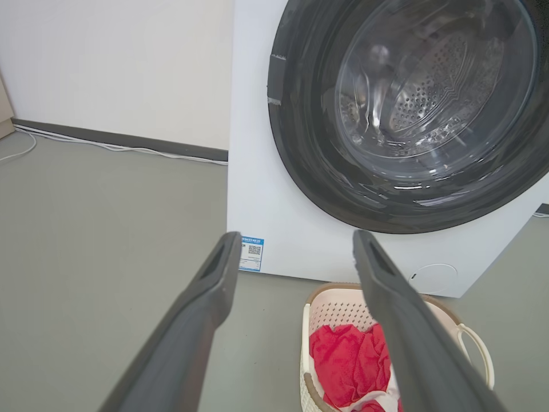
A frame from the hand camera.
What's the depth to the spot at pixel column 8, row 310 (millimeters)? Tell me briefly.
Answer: That's 575 mm.
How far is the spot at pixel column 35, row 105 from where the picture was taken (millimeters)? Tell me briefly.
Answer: About 1014 mm from the camera.
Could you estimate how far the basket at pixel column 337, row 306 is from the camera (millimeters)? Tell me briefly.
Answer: It's roughly 543 mm from the lens.
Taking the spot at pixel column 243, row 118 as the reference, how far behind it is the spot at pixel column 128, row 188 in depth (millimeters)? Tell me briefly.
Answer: Looks like 481 mm.
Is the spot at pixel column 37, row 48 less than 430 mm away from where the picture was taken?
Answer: no
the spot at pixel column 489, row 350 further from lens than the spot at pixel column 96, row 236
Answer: no
